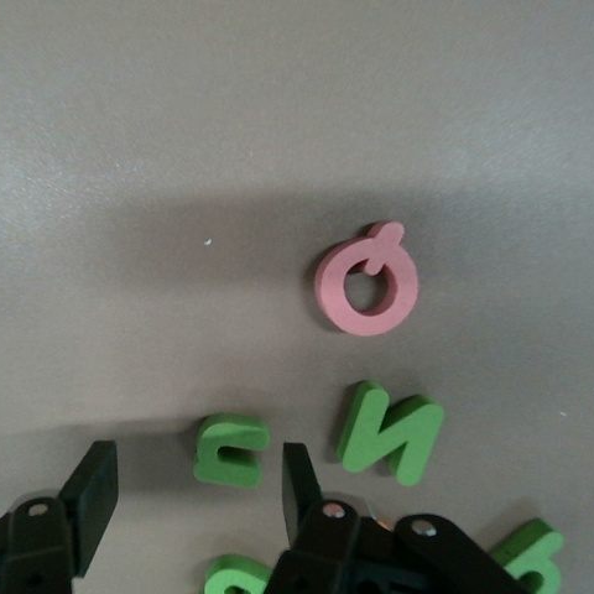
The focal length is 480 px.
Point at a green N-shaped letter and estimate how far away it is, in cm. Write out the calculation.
Position in the image: (401, 432)
Edge pixels: (347, 421), (431, 448)
Size in pixels = √((431 - 347)² + (448 - 421)²) = 88 px
Real size ≈ 3.1 cm
Depth = focal length × real size / size in pixels = 480 × 3.1 / 88 = 16.9 cm
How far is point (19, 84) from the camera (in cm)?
14.9
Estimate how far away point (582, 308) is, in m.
0.171
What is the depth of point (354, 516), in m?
0.113
